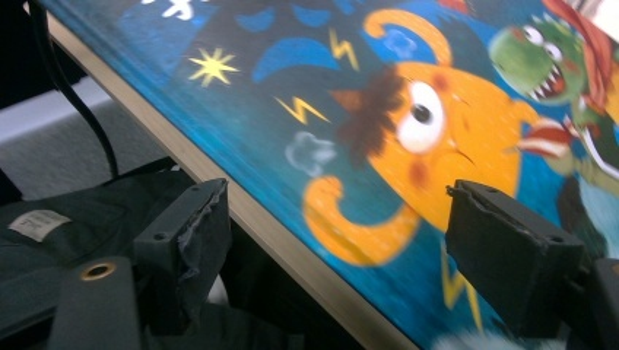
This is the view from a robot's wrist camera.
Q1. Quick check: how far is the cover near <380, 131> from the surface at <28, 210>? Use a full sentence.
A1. As the crow flies, the cover near <380, 131> to the surface at <28, 210> is 322 mm.

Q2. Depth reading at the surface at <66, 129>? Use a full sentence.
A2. The surface at <66, 129> is at a depth of 1202 mm.

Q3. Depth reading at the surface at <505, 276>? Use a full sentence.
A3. Relative to the camera, the surface at <505, 276> sits at a depth of 74 mm.

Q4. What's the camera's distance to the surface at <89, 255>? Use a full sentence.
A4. The z-distance from the camera to the surface at <89, 255> is 259 mm.

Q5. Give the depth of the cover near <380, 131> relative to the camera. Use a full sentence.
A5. The range from the camera to the cover near <380, 131> is 169 mm.

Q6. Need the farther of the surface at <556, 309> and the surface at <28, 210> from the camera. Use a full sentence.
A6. As for the surface at <556, 309> and the surface at <28, 210>, the farther away is the surface at <28, 210>.

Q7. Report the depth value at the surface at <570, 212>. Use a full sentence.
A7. The range from the camera to the surface at <570, 212> is 160 mm.

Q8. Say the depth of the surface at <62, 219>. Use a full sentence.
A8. The image puts the surface at <62, 219> at a depth of 279 mm.

